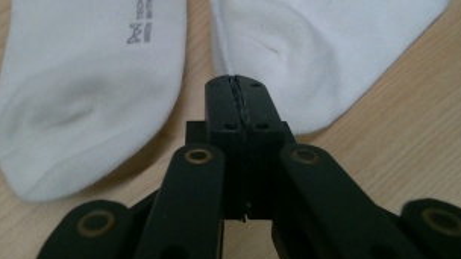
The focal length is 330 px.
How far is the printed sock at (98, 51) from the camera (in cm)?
14.8
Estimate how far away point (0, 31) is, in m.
0.151
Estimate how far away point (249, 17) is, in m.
0.127
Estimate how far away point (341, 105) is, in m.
0.125
